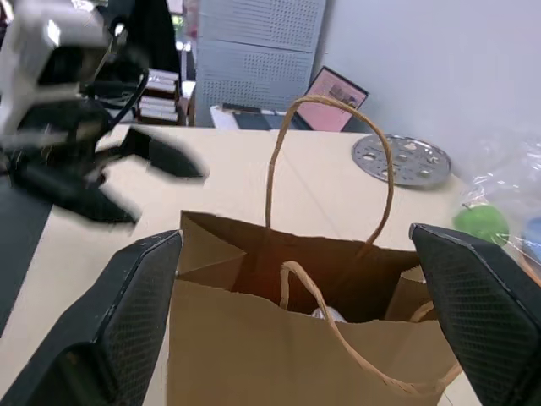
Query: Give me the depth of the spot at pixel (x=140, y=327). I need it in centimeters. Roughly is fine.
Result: 7
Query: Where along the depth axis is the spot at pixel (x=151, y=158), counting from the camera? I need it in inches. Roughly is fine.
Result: 10
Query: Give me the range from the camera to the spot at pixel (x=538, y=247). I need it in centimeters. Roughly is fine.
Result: 52
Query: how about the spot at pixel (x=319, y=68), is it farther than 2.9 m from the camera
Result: nope
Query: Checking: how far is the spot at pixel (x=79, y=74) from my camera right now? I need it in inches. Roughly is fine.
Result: 8
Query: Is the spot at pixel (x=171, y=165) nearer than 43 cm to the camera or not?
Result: yep
